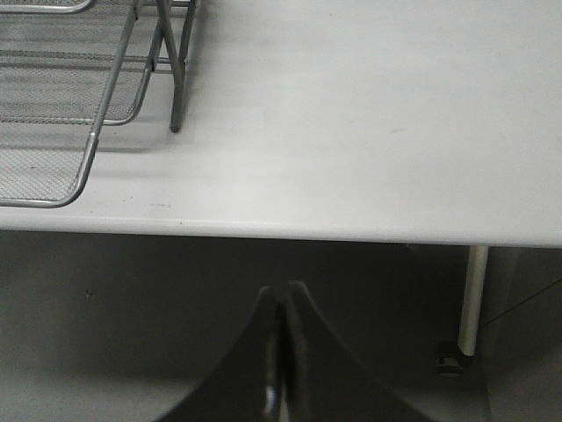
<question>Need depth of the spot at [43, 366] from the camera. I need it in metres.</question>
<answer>~1.102 m</answer>
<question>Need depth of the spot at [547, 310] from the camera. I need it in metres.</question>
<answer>~0.670 m</answer>
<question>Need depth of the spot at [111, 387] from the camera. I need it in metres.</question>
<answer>~1.076 m</answer>
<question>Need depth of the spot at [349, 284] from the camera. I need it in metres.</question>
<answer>~1.149 m</answer>
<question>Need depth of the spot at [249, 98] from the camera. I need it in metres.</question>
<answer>~0.504 m</answer>
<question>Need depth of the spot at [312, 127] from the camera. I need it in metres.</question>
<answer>~0.481 m</answer>
